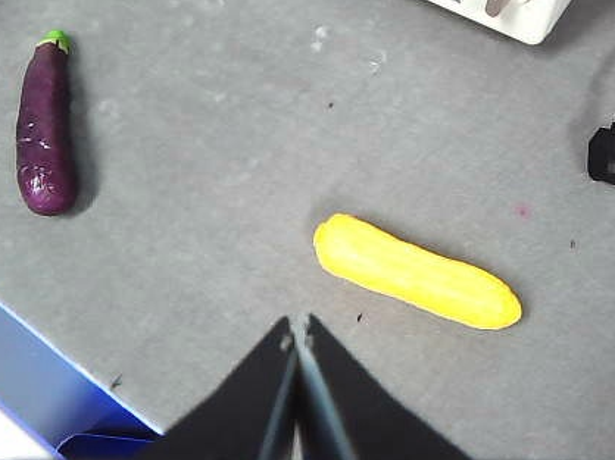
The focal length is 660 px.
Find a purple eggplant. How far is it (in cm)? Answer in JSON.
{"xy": [46, 125], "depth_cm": 47.1}
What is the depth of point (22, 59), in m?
0.54
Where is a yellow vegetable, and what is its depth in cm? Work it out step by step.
Location: (415, 271)
Edge pixels: (313, 233), (519, 317)
Size in the image = √((519 − 313)² + (317 − 233)²) = 222 px
True size ≈ 13.5 cm
Distance = focal length × true size ÷ size in the image = 660 × 13.5 ÷ 222 = 40.1 cm
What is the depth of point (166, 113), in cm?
50.7
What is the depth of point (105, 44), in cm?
54.0
